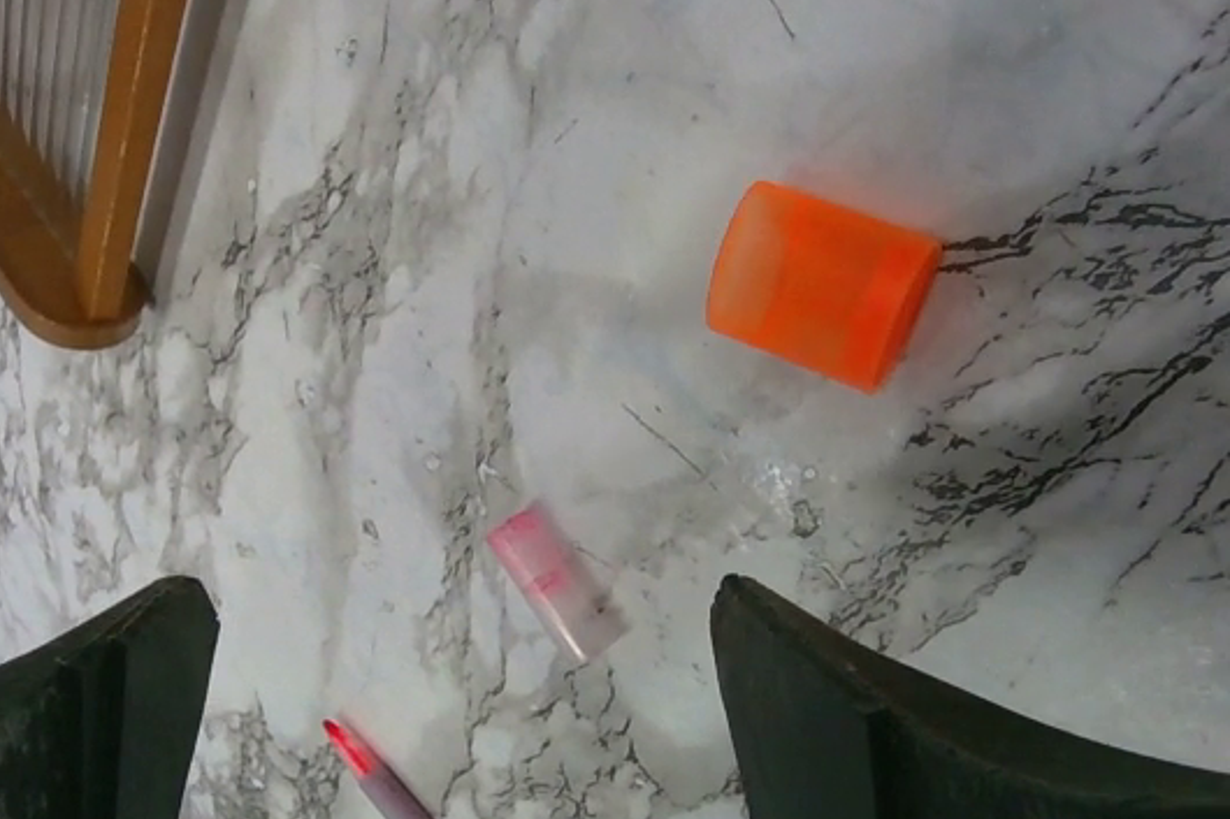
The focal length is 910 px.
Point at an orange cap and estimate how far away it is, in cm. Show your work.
Position in the image: (820, 281)
Edge pixels: (722, 243), (914, 320)
Apparent size = √((914 − 722)² + (320 − 243)²) = 207 px
Real size ≈ 3.3 cm
Distance = focal length × real size ÷ apparent size = 910 × 3.3 ÷ 207 = 14.5 cm
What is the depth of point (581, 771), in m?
0.247
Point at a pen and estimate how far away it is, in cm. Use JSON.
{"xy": [381, 785], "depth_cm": 31.1}
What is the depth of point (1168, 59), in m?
0.117
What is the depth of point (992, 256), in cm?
13.8
